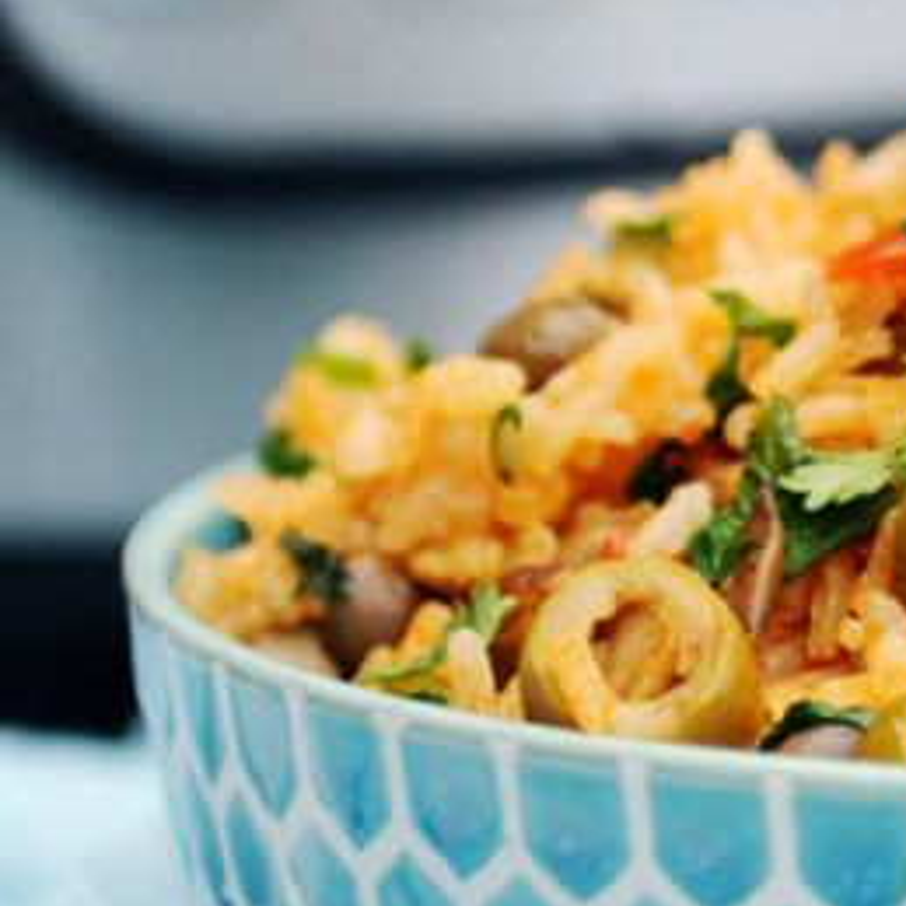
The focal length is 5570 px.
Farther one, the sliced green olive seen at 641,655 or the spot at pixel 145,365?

The spot at pixel 145,365.

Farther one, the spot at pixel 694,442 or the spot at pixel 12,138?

The spot at pixel 12,138.

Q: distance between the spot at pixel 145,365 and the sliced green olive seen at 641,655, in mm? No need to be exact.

216 millimetres.

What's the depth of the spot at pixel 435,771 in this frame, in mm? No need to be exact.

358 millimetres.

